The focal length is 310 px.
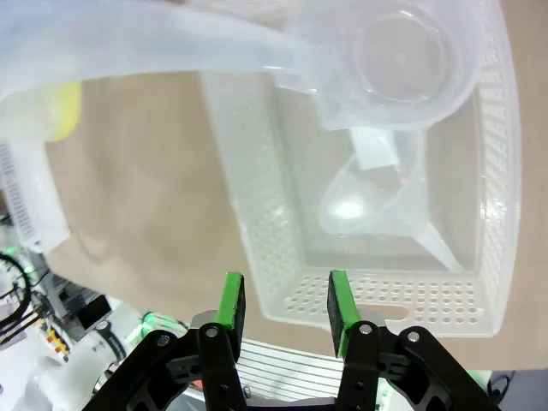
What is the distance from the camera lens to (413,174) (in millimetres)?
254

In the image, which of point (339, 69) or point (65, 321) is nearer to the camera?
point (339, 69)

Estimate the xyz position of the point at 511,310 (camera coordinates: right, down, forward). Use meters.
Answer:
(0.248, 0.104, 0.247)

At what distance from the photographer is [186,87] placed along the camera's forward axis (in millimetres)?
320

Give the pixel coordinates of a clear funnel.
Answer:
(386,201)

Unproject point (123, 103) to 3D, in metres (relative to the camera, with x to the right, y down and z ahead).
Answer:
(-0.207, -0.147, 0.369)

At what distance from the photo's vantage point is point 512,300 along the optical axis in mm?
244

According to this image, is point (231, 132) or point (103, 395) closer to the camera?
point (103, 395)

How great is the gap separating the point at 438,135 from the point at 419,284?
141 mm

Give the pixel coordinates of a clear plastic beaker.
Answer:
(402, 61)

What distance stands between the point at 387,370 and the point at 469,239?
211mm

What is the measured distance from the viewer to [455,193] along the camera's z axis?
24.3cm

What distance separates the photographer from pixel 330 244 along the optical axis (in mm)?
316

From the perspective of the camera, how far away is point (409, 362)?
3.47 inches

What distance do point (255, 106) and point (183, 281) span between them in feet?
0.969

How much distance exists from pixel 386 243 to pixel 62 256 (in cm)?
77.4

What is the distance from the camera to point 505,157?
0.562 feet

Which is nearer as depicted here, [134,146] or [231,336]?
[231,336]

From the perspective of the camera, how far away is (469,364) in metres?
0.287
